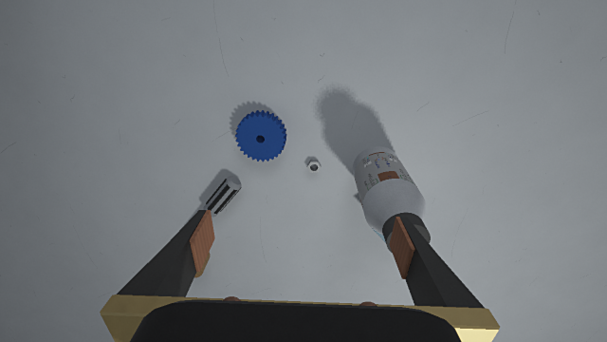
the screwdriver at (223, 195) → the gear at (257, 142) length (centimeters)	7.2
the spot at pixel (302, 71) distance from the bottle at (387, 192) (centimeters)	12.9
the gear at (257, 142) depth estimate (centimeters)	25.7
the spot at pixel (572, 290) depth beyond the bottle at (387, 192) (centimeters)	16.0
